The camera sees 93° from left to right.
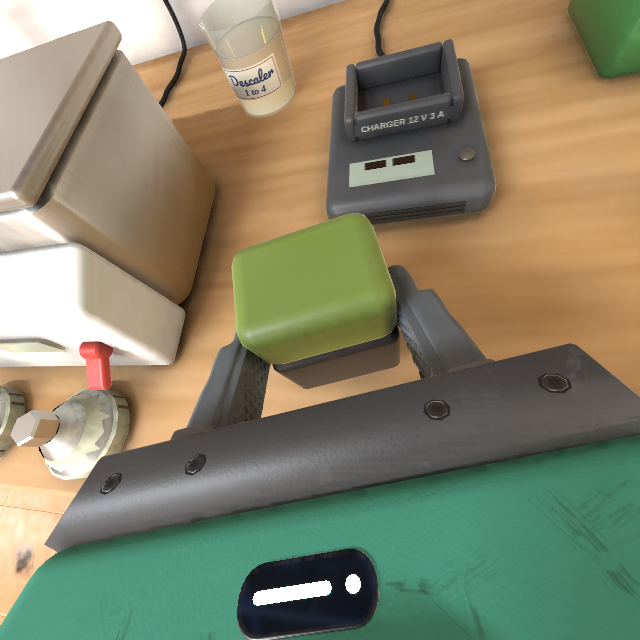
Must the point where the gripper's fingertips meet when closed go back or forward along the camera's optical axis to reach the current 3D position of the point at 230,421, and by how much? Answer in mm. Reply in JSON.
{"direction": "back", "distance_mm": 59}

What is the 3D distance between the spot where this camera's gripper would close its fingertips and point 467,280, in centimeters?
11.5

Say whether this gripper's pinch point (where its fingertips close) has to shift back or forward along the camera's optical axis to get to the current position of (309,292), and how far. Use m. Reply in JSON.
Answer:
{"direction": "back", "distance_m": 0.047}

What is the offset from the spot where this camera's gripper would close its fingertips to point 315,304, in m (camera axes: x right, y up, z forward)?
(-0.004, -0.002, -0.049)

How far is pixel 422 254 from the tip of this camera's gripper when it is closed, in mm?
110

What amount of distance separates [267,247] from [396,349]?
0.07m

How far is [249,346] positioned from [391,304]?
2.05 inches

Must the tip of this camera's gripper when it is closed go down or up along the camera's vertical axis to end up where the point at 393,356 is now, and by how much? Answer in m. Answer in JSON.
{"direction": "down", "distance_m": 0.026}

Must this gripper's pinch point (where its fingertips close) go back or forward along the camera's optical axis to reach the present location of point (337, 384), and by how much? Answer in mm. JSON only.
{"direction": "forward", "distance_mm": 51}

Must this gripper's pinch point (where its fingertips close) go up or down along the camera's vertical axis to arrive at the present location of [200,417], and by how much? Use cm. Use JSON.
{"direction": "down", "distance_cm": 3.8}

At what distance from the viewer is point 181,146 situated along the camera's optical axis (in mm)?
257

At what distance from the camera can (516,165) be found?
0.23 meters

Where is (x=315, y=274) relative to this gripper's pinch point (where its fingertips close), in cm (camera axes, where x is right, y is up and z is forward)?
(-0.4, 0.8, -4.5)

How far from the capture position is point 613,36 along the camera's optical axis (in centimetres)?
22.5

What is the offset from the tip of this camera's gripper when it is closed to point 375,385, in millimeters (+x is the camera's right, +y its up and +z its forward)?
(33, -50, 44)

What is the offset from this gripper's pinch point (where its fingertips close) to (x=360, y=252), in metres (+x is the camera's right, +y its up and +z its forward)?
(0.012, 0.016, -0.046)

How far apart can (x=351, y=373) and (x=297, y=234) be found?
8.0cm

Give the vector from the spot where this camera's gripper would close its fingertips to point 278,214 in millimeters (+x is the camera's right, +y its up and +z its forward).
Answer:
(-40, 88, 123)

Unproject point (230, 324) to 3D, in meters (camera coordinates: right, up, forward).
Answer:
(-0.071, -0.004, 0.243)

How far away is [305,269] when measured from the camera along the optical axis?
0.11 m
